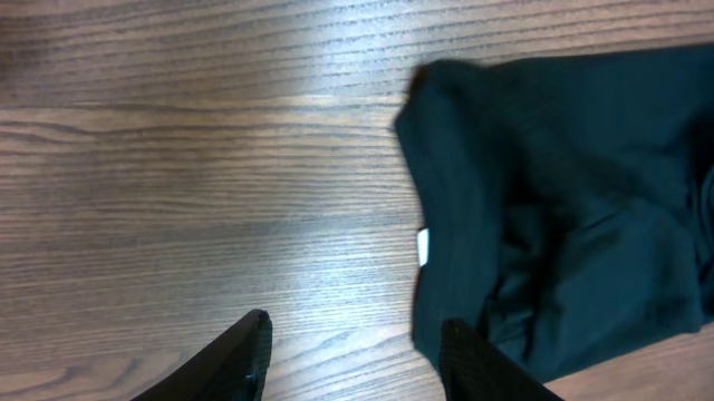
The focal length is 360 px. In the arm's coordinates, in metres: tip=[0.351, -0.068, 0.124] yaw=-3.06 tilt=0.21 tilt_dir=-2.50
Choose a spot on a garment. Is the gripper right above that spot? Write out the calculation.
Garment: pixel (559, 145)
Going straight down, the gripper lands at: (317, 184)
Offset right in the image ≈ 0.157 m
Offset up in the image ≈ 0.021 m
Image right, in the arm's axes = (cos(yaw), sin(yaw)) = (cos(-3.06), sin(-3.06)) = (-0.997, -0.082)
Image up, in the arm's axes = (-sin(yaw), cos(yaw)) = (0.082, -0.997)
Move = offset right × image right + offset up × image up = 0.157 × (-0.997, -0.082) + 0.021 × (0.082, -0.997) = (-0.155, -0.034) m
New position = tip + move = (0.351, -0.068) + (-0.155, -0.034) = (0.196, -0.102) m
Length of the move = √((-0.155)² + (-0.034)²) = 0.159 m
Lined up (within 0.02 m)? 0.159 ≥ 0.02, so no
